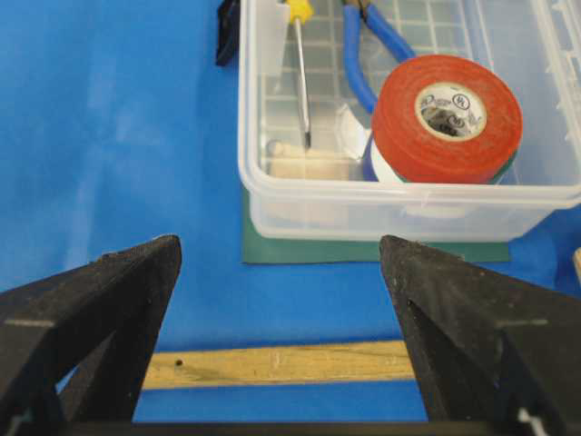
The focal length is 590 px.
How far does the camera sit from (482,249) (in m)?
0.357

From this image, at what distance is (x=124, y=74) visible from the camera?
1.303ft

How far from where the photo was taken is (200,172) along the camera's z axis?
0.368 m

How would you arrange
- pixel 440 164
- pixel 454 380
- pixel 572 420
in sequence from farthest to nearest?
pixel 440 164 → pixel 454 380 → pixel 572 420

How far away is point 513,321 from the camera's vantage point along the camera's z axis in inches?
3.50

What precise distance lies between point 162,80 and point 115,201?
94 mm

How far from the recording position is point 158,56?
0.405m

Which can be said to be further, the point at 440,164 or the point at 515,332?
the point at 440,164

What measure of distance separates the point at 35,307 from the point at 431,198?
22.2 cm

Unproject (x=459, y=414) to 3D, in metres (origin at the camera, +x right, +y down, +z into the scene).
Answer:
(0.033, 0.036, 0.114)

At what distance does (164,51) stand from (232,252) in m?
0.158

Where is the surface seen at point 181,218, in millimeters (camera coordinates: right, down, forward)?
(-63, -5, 354)

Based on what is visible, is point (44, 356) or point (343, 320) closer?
point (44, 356)

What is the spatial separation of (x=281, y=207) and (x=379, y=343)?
0.092m

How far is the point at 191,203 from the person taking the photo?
0.358 m

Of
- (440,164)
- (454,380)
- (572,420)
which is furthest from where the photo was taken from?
(440,164)

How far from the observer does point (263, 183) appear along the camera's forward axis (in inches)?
10.88

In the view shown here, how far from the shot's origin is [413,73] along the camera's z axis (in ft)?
1.021

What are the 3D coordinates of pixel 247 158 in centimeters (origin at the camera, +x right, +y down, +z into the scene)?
(-1.8, -3.2, 27.7)

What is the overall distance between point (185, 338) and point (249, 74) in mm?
145

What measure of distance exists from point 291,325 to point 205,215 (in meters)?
0.085

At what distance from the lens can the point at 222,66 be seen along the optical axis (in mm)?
404

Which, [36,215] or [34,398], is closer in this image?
[34,398]
